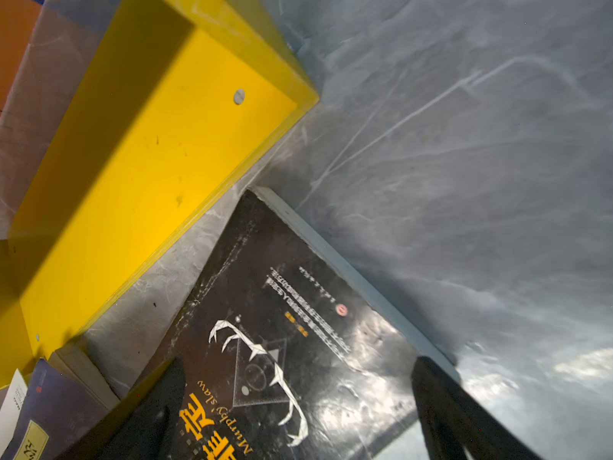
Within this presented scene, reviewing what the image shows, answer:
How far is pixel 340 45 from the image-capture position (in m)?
0.151

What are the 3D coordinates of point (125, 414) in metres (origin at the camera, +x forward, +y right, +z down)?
(0.067, -0.048, 0.045)

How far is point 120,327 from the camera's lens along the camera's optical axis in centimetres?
27.2

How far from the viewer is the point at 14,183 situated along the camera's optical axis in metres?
0.386

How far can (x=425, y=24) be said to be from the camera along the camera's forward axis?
0.432ft

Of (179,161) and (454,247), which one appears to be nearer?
(454,247)

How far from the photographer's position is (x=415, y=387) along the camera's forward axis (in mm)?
96

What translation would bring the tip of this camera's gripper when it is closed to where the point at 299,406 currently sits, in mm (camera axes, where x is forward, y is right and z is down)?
(66, 0, 54)

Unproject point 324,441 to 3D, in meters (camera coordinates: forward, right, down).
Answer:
(0.156, 0.010, 0.117)

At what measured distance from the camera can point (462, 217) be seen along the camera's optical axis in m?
0.130

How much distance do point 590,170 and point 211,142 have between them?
20.4 centimetres

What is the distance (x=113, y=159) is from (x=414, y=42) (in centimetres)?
26.5

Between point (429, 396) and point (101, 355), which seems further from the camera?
point (101, 355)

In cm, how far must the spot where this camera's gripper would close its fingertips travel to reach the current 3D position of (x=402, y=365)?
6.5

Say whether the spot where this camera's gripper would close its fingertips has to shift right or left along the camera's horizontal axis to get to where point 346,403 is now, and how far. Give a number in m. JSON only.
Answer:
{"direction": "right", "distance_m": 0.027}

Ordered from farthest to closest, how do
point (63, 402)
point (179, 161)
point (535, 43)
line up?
point (63, 402), point (179, 161), point (535, 43)

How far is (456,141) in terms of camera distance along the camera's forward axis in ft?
0.424

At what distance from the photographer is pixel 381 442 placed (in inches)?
5.54

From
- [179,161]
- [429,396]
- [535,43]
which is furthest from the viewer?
[179,161]

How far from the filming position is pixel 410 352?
0.130m

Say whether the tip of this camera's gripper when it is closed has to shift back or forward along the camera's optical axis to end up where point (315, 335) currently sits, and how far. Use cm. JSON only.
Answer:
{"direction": "forward", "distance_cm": 5.8}

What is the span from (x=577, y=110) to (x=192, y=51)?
22.7cm

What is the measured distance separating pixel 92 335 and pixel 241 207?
280 millimetres

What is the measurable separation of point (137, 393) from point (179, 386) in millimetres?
20

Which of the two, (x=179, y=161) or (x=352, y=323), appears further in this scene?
(x=179, y=161)

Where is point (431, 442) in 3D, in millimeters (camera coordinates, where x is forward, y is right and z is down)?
(85, 40, 63)

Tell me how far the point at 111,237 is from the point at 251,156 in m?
0.182
